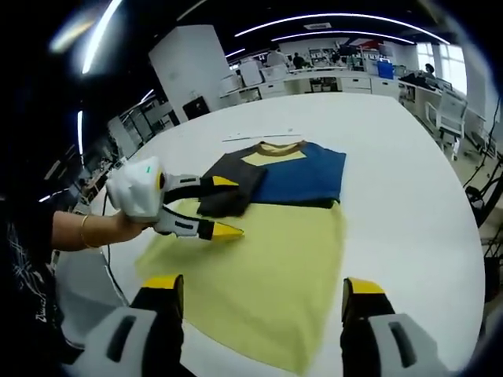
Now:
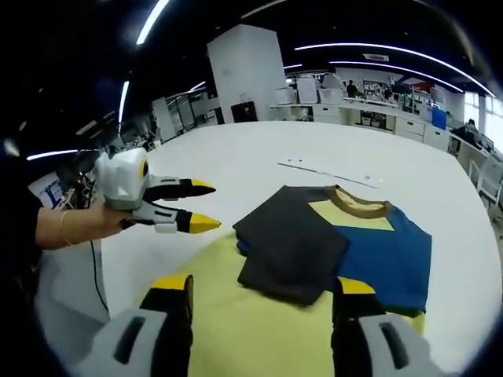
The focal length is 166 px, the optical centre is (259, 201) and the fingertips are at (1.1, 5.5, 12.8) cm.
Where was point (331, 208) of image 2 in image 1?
[257, 157]
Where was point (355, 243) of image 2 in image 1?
[274, 171]
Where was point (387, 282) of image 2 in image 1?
[302, 188]
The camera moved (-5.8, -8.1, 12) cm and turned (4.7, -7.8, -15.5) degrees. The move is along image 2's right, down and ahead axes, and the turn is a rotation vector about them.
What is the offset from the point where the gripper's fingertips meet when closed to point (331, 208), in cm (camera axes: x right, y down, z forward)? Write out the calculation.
In image 1: (257, 157)
Lens distortion: too large to triangulate
Depth by eye ≈ 28.6 cm
Right of the camera ≈ 13.3 cm
Down from the camera ≈ 1.2 cm
Offset = (right, down, depth) - fingertips = (13.3, 1.2, 28.6) - (1.1, 5.5, 12.8) = (12.2, -4.3, 15.8) cm
Would closing now pinch that exact spot? no
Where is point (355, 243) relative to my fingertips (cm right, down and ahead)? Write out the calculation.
In image 1: (274, 171)
Lens distortion: too large to triangulate
Depth by eye ≈ 21.4 cm
Right of the camera ≈ 14.5 cm
Down from the camera ≈ 6.2 cm
Offset = (right, down, depth) - fingertips = (14.5, 6.2, 21.4) - (1.1, 5.5, 12.8) = (13.4, 0.7, 8.6) cm
Would closing now pinch that exact spot? no
